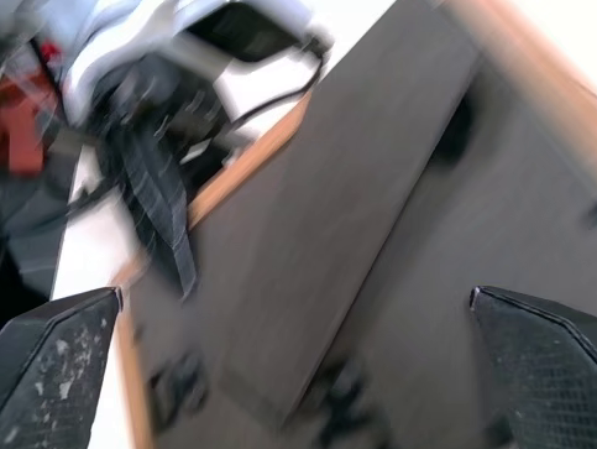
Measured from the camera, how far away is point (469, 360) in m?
0.105

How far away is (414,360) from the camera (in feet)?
0.370

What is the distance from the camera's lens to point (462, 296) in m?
0.110

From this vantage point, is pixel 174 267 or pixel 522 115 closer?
pixel 522 115

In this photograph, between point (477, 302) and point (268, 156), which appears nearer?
point (477, 302)

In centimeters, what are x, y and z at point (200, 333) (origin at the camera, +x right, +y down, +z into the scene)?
(-3.3, 3.6, 15.9)

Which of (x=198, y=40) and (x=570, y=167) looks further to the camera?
(x=198, y=40)

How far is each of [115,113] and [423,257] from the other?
13.2cm

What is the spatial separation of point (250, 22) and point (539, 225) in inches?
4.78

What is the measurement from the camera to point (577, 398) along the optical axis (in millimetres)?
70

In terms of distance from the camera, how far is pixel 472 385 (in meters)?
0.103

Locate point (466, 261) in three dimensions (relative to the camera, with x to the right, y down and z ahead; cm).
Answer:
(3.7, 0.8, 11.1)

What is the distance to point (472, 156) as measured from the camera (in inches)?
4.53

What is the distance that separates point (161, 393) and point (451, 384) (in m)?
0.111

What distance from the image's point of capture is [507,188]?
11.0 centimetres

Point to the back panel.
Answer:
(372, 261)

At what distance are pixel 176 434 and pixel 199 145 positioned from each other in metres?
0.112

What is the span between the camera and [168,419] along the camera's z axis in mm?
167
